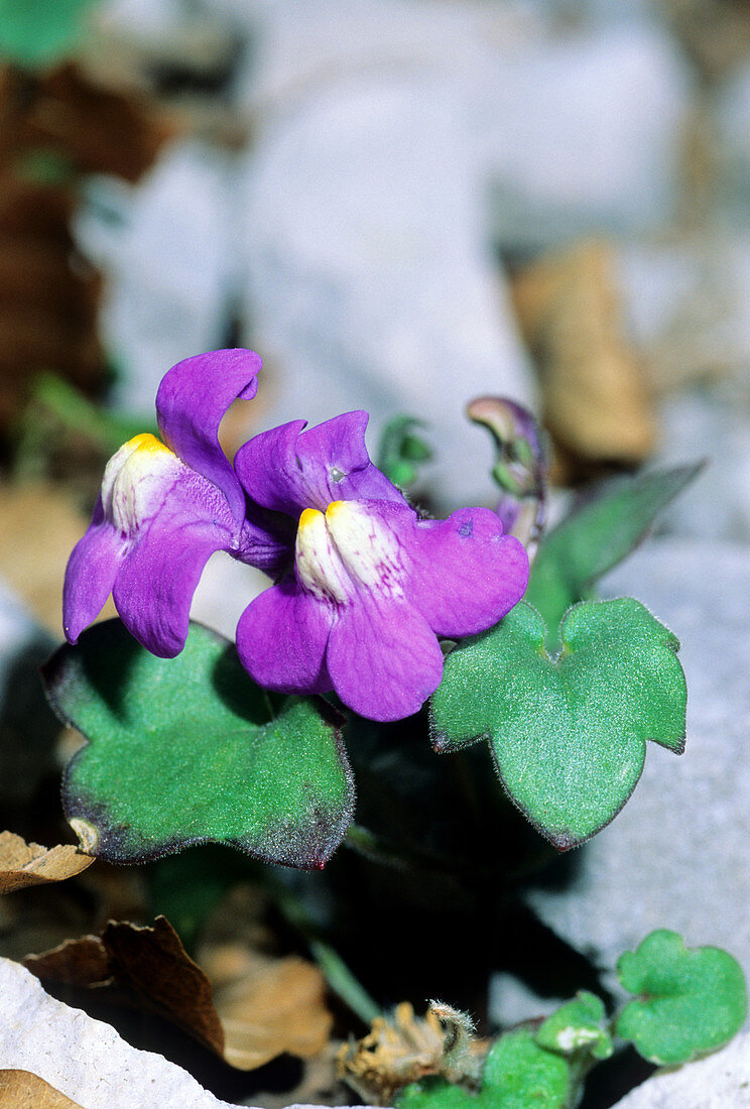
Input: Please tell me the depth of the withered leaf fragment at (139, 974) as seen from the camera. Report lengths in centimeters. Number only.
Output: 9.1
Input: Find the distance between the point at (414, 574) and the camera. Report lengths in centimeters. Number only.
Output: 8.1
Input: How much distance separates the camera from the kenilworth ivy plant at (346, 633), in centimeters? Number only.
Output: 8.1
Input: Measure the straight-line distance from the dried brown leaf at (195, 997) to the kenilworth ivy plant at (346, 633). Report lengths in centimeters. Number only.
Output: 2.4
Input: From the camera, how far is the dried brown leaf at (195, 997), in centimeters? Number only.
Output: 8.9
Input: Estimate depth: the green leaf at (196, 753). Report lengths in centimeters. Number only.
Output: 8.8
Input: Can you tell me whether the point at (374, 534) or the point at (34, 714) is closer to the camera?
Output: point at (374, 534)
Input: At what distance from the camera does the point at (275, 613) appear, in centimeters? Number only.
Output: 8.4
